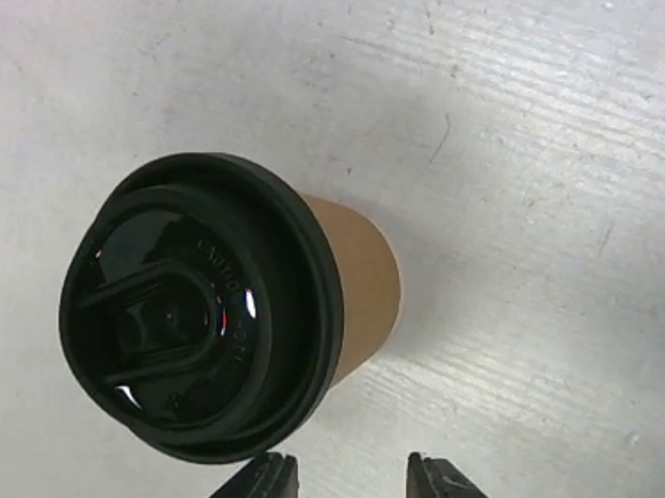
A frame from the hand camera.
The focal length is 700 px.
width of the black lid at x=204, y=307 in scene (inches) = 3
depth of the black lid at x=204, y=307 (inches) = 7
